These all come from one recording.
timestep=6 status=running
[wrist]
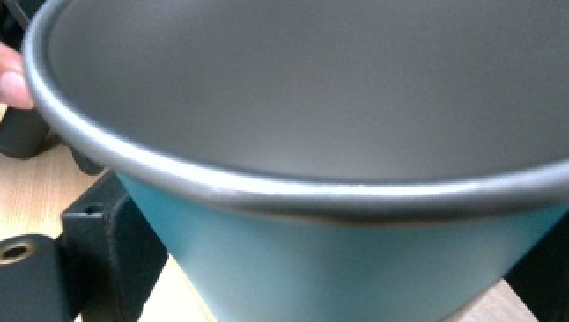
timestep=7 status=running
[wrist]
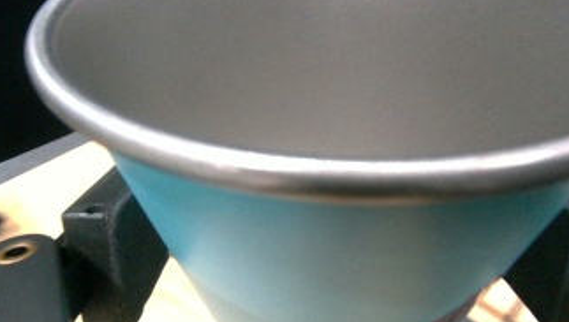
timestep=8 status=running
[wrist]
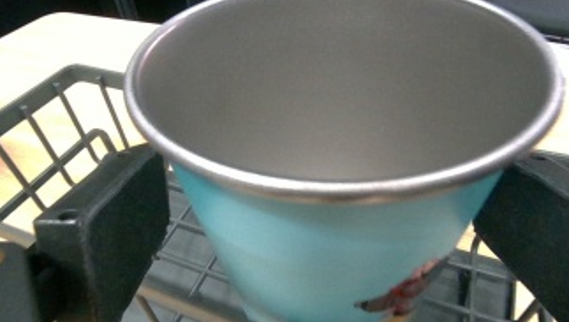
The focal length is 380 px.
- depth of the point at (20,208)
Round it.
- 26 centimetres
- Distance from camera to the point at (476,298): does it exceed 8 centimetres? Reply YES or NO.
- YES
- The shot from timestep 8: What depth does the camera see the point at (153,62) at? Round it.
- 8 centimetres
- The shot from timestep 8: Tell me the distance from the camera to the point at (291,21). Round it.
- 11 centimetres
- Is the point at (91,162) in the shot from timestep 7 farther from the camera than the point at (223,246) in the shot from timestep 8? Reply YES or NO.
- YES
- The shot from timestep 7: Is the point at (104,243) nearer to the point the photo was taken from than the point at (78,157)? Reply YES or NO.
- YES
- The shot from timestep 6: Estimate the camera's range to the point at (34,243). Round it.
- 6 centimetres
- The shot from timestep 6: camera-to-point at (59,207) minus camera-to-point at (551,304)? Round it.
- 13 centimetres
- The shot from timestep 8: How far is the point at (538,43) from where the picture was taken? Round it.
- 8 centimetres
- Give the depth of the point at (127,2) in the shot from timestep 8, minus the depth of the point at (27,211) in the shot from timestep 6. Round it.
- 93 centimetres
